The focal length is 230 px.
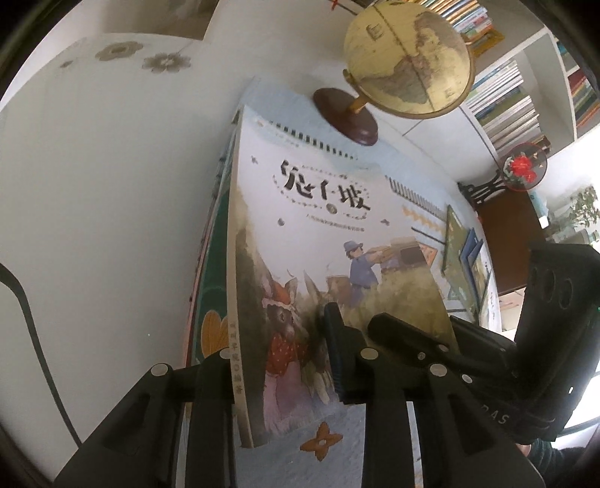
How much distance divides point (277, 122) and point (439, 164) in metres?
0.547

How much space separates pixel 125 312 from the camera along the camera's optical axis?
0.123m

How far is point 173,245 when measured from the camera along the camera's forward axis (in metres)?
0.156

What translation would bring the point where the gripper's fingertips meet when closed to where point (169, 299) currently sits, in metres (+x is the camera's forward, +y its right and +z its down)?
(0.013, -0.090, 0.000)

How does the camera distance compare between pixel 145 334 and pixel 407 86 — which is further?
pixel 407 86

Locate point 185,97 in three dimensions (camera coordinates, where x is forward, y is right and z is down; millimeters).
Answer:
(206, -133, -182)

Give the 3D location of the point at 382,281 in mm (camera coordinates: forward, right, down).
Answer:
(157, 61, 22)

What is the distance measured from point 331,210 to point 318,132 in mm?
182

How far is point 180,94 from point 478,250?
680mm

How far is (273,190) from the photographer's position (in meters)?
0.138

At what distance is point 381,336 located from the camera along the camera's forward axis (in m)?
0.128

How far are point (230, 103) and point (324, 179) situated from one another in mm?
170

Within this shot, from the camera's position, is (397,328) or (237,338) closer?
(237,338)

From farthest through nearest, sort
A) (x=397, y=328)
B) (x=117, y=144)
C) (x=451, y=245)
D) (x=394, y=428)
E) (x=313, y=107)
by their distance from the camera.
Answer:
(x=451, y=245) → (x=313, y=107) → (x=117, y=144) → (x=397, y=328) → (x=394, y=428)

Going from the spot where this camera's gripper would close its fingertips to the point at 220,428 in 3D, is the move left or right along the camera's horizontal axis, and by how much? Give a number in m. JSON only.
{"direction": "left", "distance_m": 0.020}

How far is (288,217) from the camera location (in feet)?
0.453

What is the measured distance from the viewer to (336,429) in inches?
6.39

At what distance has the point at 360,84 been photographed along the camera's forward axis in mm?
265

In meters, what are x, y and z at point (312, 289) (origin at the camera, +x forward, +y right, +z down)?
(0.125, 0.008, 0.022)

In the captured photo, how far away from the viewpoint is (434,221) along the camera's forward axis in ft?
1.259

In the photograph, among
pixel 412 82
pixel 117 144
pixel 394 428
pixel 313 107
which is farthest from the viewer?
pixel 313 107

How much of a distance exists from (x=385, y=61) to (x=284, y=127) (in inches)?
6.13

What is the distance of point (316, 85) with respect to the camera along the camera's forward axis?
350 mm

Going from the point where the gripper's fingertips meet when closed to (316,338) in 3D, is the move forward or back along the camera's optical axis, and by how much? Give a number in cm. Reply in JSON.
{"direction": "back", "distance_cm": 2.0}

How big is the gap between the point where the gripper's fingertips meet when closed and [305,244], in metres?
0.040

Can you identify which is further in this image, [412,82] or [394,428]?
[412,82]

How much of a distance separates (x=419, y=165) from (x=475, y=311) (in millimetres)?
347
